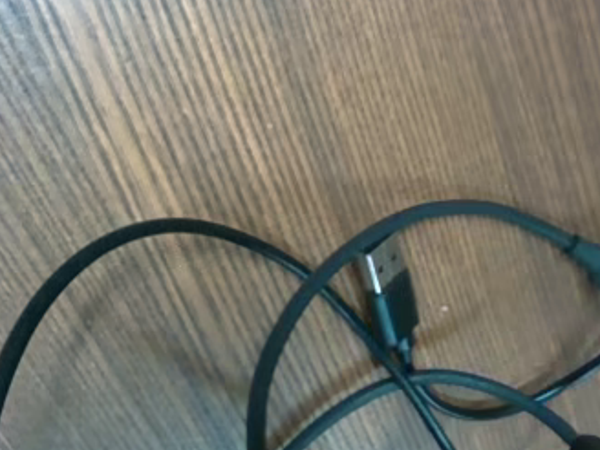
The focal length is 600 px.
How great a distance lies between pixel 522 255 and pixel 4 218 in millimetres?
143

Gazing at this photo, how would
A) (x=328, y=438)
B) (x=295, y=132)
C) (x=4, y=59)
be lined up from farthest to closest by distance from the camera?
(x=328, y=438), (x=295, y=132), (x=4, y=59)

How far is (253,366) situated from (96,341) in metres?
0.042

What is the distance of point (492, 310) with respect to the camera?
181mm

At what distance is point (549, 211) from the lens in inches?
7.08

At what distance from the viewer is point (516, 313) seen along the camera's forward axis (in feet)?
0.602

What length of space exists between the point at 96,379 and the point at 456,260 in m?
0.105

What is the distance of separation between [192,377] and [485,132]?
10.5cm

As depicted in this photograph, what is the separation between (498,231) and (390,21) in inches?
2.68

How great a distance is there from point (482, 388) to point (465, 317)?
0.070 feet

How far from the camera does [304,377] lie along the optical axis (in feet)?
0.547

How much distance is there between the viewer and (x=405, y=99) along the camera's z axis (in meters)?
0.159

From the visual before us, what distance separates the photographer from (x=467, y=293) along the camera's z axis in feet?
0.581

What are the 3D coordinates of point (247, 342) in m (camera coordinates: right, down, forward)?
(-0.014, 0.032, 0.159)

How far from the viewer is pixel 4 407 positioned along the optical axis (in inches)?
5.65

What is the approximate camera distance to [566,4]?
168 mm

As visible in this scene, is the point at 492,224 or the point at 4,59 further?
the point at 492,224

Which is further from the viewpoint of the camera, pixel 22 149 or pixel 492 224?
pixel 492 224

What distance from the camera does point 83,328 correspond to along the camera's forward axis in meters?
0.146

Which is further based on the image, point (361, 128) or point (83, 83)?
point (361, 128)

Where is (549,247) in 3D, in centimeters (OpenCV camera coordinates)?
(7.6, 0.7, 18.2)

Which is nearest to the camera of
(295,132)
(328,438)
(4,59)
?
(4,59)

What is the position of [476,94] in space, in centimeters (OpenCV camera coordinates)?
(4.8, -3.6, 16.5)
